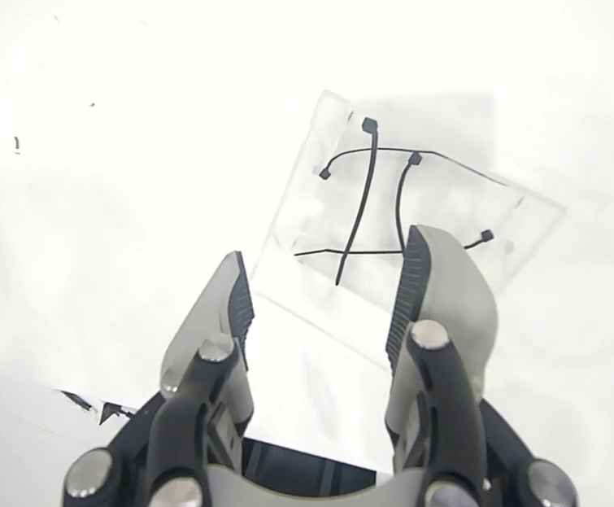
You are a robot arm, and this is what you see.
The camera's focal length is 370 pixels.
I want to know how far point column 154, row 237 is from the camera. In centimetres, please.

23.9 centimetres.

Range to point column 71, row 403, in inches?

63.9 inches.

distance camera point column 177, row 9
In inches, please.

7.2 inches.

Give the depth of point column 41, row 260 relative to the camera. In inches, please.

11.3 inches.

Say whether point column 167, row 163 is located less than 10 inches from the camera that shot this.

Yes.

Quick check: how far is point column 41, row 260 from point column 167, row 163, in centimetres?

15.4 centimetres.

